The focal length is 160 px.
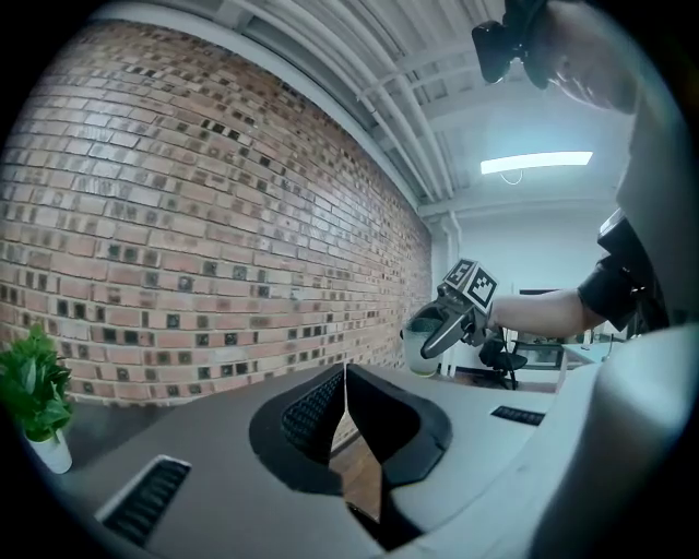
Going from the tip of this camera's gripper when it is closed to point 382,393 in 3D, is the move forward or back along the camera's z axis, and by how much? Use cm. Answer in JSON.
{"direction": "back", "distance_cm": 4.3}

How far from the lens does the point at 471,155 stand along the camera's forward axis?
1438mm

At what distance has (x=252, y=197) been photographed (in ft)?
1.813

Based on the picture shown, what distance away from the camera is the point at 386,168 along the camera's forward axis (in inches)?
55.19

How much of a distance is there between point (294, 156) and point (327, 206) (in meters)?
0.309

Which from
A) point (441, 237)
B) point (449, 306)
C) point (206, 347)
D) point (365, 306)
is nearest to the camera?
point (449, 306)

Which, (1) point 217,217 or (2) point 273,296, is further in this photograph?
(2) point 273,296

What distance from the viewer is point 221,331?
471mm

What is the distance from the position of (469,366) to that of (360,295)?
93.31 inches

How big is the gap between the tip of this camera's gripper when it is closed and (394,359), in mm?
1640

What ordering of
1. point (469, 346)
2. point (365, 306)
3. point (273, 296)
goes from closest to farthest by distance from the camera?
point (273, 296)
point (365, 306)
point (469, 346)

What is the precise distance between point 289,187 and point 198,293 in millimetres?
573

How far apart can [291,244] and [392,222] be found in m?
1.099

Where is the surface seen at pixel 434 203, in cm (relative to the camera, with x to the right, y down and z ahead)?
(118.6, -103.1, 197.8)

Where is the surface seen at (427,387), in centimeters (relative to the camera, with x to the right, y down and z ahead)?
(3.8, 5.1, 6.5)

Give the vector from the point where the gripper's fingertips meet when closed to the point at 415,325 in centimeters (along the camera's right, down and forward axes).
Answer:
(13.3, 4.3, 20.9)

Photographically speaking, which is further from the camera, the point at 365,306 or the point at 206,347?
the point at 365,306

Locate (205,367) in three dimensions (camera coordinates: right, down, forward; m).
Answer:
(-0.475, 0.298, 0.416)

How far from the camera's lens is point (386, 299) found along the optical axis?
4.379 ft

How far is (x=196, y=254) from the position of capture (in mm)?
416

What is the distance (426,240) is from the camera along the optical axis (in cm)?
240.9

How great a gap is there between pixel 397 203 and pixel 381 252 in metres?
0.686

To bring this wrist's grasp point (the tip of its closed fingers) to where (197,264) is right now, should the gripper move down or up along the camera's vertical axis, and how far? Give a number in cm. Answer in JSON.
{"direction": "up", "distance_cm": 10.0}

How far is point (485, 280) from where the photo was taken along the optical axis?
0.229 m

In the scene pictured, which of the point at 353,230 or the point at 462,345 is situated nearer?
the point at 353,230

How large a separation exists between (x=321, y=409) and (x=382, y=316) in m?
1.282

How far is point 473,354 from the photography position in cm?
200.1
